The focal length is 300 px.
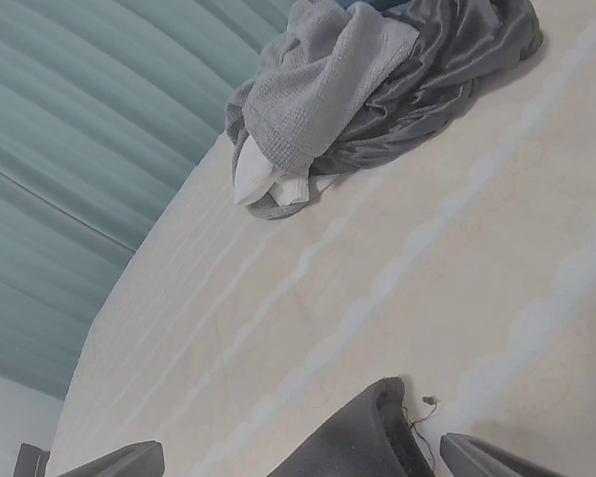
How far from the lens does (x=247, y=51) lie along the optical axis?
1329 mm

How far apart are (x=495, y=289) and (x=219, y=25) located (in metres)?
1.562

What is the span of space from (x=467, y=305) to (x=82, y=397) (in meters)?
0.994

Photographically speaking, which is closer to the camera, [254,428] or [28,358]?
[254,428]

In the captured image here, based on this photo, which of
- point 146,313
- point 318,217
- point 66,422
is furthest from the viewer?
point 66,422

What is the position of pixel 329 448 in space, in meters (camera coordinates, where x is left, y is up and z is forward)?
(-0.015, -0.096, 0.119)

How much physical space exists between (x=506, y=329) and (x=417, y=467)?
0.066m

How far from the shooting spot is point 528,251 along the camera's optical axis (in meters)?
0.117

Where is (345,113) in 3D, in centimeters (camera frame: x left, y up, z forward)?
(-3.6, 9.5, 22.7)

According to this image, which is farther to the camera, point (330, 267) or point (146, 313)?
point (146, 313)

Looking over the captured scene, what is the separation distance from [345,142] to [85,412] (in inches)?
32.58

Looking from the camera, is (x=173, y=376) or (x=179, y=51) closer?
(x=173, y=376)

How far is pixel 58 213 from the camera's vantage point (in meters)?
1.354

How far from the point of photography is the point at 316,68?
0.725 feet

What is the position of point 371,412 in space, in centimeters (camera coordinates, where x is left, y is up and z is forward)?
(-3.2, -7.3, 11.4)

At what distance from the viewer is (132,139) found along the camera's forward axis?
134.0cm

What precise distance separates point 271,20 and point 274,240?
4.714ft

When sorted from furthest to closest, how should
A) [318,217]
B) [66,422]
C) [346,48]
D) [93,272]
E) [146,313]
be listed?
[93,272]
[66,422]
[146,313]
[318,217]
[346,48]

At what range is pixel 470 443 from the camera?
0.069 metres

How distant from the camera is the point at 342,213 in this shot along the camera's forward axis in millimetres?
239

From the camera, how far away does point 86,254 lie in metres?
1.489

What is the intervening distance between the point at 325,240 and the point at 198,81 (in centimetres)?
139.9

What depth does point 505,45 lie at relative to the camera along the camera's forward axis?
0.163 meters
